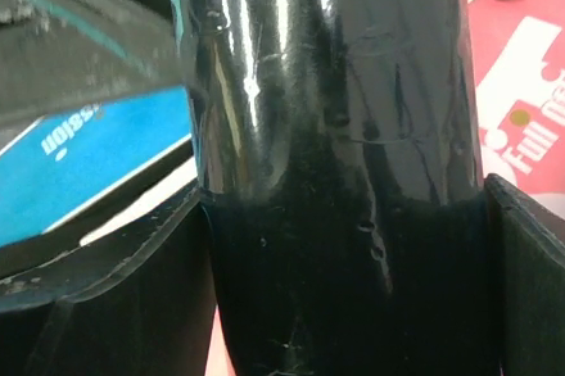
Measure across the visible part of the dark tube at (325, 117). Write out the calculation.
Actual span: about 5.7 cm
Endpoints: (195, 131), (473, 103)
Span in pixels = sqrt((473 - 195)^2 + (131 - 103)^2) = 279 px
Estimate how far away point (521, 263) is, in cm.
10.4
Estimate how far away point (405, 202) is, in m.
0.104
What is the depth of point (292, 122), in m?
0.099
